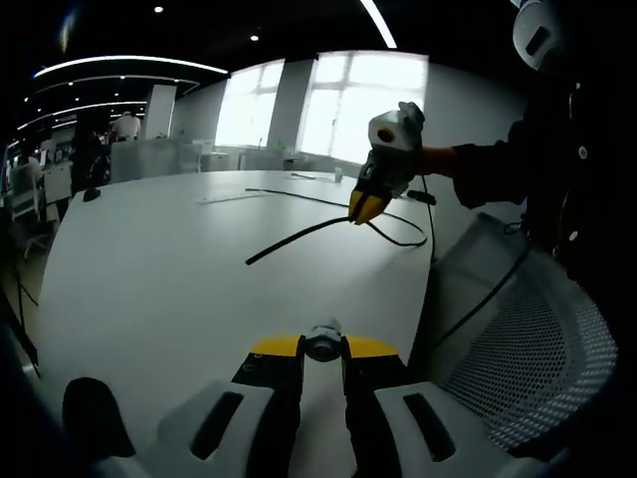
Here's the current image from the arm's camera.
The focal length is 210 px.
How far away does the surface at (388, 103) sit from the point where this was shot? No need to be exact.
Maybe 2.13 meters.
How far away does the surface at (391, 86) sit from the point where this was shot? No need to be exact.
Maybe 2.03 meters.
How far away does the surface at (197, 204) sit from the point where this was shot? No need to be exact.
Maybe 0.52 meters.
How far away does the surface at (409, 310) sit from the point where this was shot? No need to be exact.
Maybe 0.27 meters.
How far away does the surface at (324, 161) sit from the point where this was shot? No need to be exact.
Maybe 2.83 meters.
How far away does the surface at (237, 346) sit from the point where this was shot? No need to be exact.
Maybe 0.17 meters.
